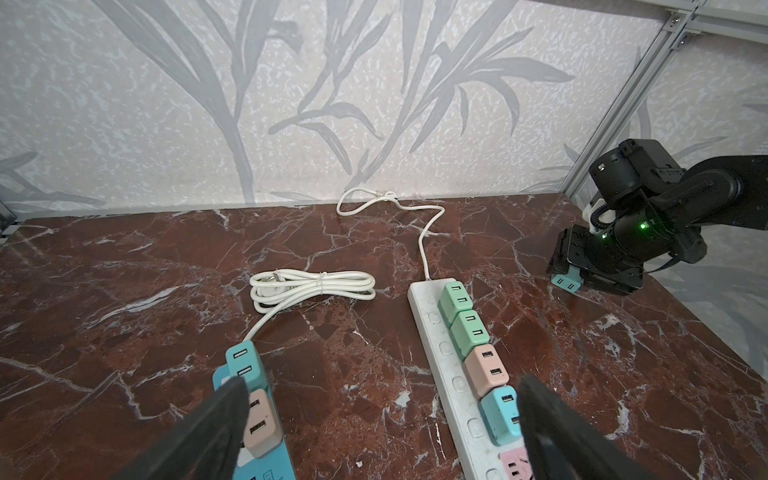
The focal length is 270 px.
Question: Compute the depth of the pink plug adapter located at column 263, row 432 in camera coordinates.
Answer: Approx. 0.231 meters.

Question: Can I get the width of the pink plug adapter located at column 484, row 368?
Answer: Approx. 0.041 meters.

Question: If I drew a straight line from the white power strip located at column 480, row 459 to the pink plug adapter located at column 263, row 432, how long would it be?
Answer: Approx. 0.214 meters.

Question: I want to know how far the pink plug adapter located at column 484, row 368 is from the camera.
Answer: Approx. 0.292 meters.

